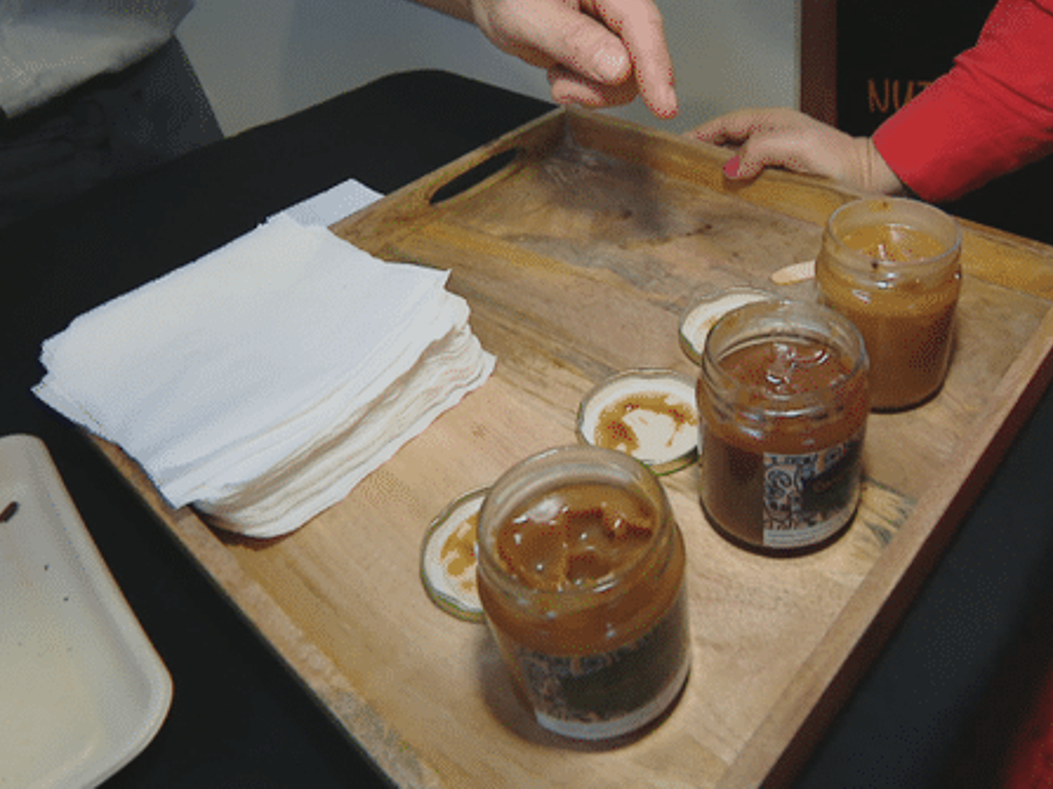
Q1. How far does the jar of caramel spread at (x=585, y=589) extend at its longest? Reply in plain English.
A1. Looks like 90 millimeters.

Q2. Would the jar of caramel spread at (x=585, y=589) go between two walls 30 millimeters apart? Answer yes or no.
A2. no

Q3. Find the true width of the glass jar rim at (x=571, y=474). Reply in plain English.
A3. About 64 millimeters, judging by the image.

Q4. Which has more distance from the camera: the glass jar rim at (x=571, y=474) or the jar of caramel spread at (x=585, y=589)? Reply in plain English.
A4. The glass jar rim, I'd say.

